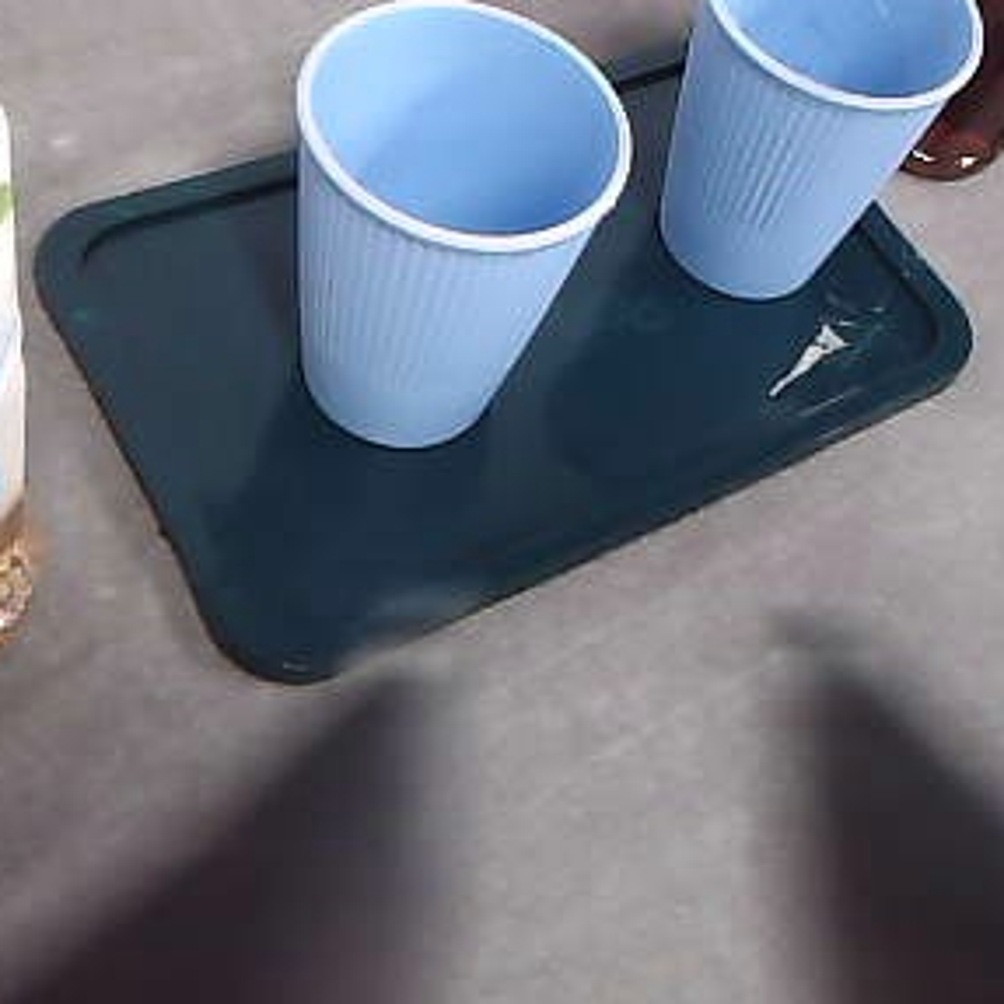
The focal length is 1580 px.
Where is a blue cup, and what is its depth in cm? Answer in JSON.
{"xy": [837, 33], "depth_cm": 50.0}
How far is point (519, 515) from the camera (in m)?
0.453
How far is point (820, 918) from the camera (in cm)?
10.0
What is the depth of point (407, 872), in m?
0.097
